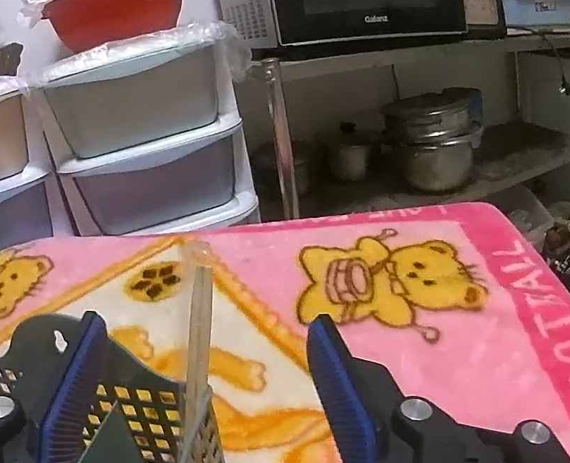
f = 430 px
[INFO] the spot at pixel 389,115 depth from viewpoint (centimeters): 100
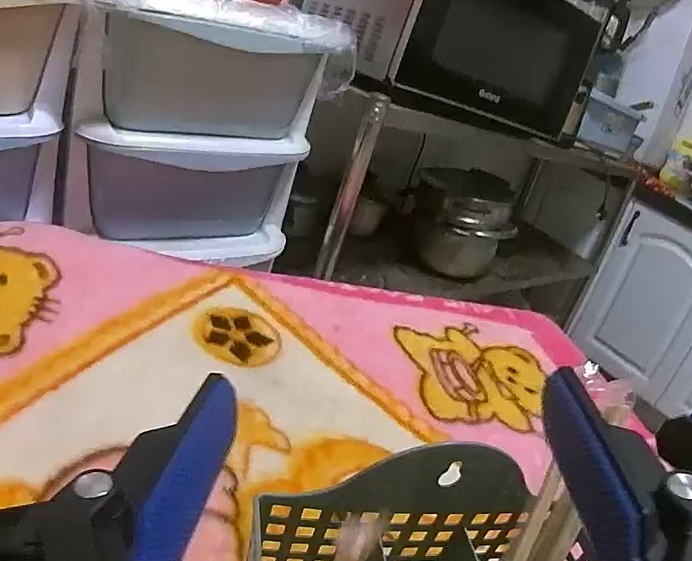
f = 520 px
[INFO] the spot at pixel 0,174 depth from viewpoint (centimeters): 53
